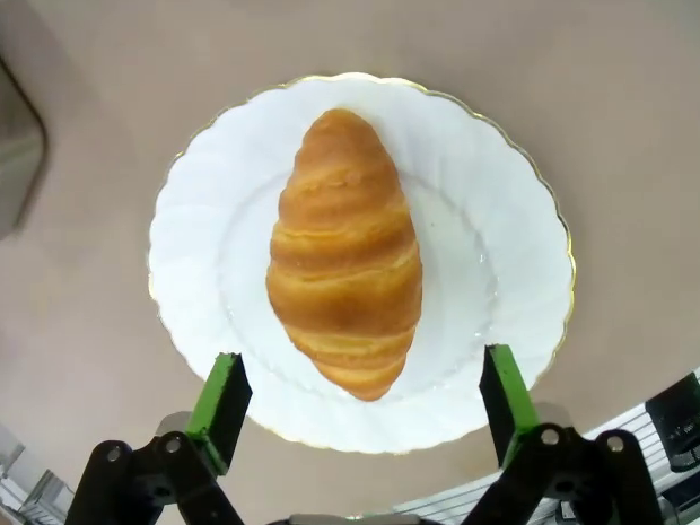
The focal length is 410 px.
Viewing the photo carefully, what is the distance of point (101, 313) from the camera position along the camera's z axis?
0.254m

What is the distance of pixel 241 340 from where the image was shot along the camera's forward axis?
9.24 inches

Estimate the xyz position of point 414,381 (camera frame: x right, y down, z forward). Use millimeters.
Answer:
(36, 65, 218)

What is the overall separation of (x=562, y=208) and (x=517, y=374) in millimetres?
94

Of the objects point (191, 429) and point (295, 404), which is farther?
point (295, 404)

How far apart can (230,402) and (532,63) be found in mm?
176

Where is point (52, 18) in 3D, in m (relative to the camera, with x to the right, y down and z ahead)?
(-0.184, -0.154, 0.173)

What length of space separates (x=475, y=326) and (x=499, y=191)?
2.71 inches

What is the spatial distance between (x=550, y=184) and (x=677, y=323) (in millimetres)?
110

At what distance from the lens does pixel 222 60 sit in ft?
0.556

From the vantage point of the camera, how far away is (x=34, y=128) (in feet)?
0.663

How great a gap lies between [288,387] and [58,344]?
0.731 feet

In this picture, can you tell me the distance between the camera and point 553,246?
0.171 m

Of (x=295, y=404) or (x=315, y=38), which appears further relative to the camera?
(x=295, y=404)

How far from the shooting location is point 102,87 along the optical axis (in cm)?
18.8

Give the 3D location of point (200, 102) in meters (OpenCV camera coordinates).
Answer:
(-0.072, -0.078, 0.180)

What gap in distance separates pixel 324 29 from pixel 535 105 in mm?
96

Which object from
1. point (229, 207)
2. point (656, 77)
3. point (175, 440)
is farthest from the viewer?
point (229, 207)

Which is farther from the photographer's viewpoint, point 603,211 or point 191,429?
point 603,211

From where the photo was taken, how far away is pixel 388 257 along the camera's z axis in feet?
0.512

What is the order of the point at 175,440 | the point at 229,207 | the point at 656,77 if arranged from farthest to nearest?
the point at 229,207
the point at 656,77
the point at 175,440

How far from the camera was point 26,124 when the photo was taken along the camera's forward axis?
0.649 feet

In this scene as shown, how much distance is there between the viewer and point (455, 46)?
0.153 meters
